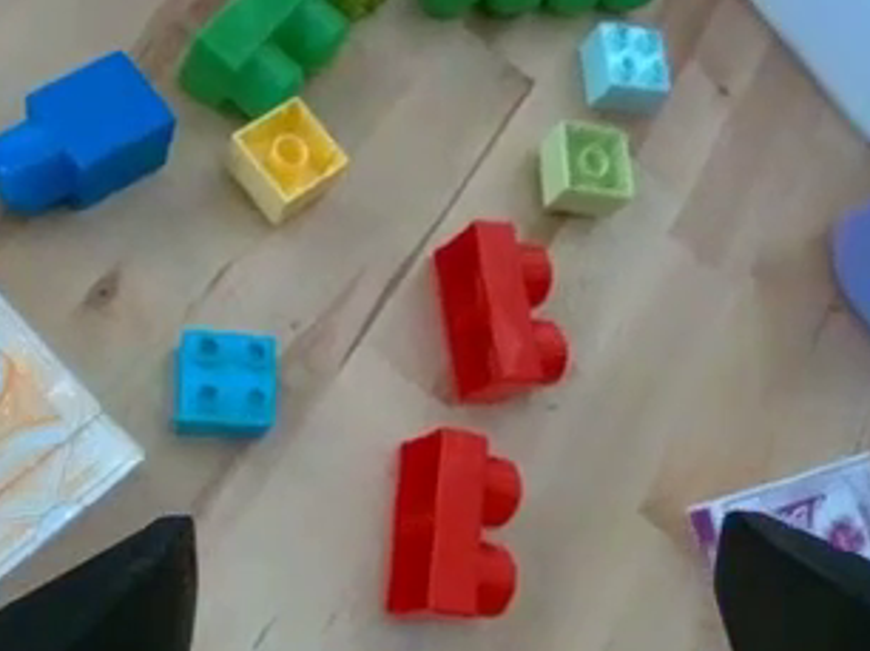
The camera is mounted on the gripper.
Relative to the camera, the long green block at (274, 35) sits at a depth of 34.6 centimetres.
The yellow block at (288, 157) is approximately 3.6 centimetres in width.
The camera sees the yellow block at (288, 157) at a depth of 34.2 centimetres.
